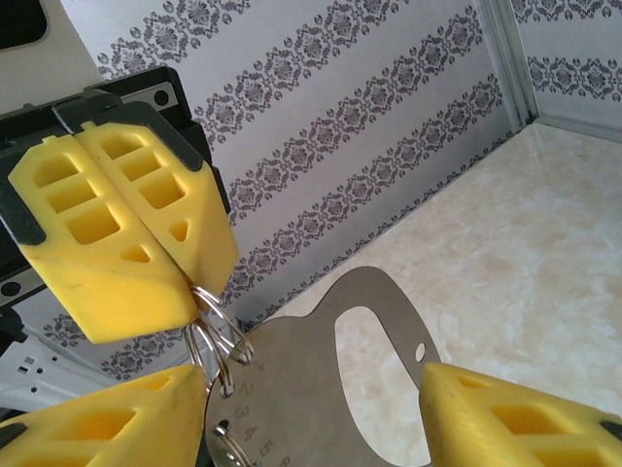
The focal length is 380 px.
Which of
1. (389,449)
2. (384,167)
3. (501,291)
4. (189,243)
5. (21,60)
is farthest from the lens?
(384,167)

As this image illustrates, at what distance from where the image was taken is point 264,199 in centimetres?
71.8

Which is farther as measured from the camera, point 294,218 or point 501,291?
point 294,218

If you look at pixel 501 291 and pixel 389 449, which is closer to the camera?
pixel 389 449

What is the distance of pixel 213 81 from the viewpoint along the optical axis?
0.605 m

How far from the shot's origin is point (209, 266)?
3.87 inches

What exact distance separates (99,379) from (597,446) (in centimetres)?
52.5

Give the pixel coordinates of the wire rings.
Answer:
(215, 331)

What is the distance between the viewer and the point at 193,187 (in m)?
0.105

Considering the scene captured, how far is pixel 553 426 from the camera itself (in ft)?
0.217

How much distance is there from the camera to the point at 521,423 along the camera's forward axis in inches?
2.84

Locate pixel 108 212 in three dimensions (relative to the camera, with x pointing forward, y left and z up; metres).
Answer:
(0.098, 0.052, 0.006)

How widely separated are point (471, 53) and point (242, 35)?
42.3 cm

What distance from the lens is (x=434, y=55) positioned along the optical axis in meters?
0.688

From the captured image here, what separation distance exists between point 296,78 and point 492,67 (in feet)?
1.270

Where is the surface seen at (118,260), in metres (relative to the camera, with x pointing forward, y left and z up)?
(0.089, 0.045, -0.005)

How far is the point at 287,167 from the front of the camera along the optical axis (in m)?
0.703

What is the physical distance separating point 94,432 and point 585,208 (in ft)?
2.066
